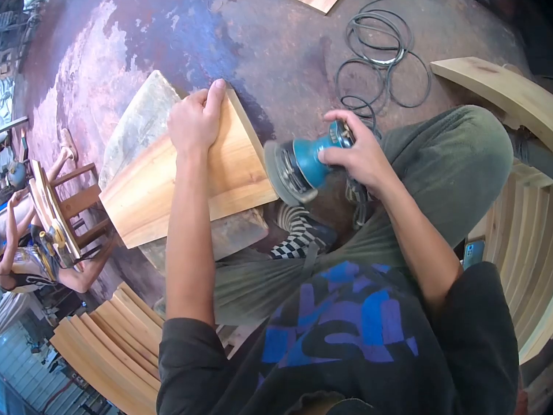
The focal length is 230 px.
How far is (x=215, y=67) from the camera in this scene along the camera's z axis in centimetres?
66.3

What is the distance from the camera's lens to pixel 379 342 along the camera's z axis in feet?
0.640

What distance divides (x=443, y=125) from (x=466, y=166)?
7.4 cm

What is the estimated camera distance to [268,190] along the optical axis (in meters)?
0.355

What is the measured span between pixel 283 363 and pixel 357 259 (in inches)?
11.08

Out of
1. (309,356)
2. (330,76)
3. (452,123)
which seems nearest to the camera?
(309,356)

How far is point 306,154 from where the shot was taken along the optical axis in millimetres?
344

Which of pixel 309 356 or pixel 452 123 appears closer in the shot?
pixel 309 356

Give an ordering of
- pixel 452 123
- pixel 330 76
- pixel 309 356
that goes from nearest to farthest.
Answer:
pixel 309 356
pixel 452 123
pixel 330 76

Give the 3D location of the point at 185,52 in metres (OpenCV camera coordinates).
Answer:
(-0.327, -0.603, 0.658)

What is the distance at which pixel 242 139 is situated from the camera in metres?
0.331

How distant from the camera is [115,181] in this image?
1.559ft

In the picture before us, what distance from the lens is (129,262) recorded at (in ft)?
4.747

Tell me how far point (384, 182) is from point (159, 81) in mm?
445

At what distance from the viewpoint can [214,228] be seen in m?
0.472

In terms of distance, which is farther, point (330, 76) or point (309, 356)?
point (330, 76)

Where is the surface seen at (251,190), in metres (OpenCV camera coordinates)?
(-0.040, -0.028, 0.364)

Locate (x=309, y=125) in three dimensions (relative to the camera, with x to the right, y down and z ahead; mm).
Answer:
(105, -252, 659)

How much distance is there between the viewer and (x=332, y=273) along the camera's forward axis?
15.24 inches

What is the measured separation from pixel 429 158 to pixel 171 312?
0.435 m

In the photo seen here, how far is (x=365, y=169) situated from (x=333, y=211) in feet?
1.685

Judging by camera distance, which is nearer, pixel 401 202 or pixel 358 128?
pixel 401 202

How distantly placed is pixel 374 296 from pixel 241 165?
0.273 m
